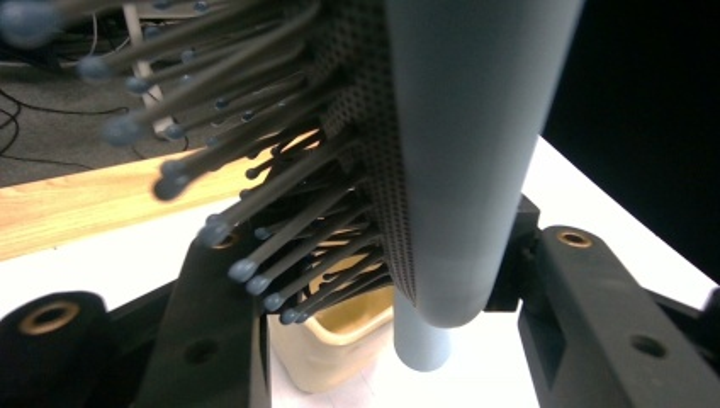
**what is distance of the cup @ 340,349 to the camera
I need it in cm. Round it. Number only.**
19

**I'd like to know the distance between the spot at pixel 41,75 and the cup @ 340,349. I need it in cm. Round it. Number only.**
178

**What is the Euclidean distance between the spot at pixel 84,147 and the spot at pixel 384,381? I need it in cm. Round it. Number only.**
136

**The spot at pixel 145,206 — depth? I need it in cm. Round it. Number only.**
36

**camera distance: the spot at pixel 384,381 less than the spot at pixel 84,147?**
Yes.

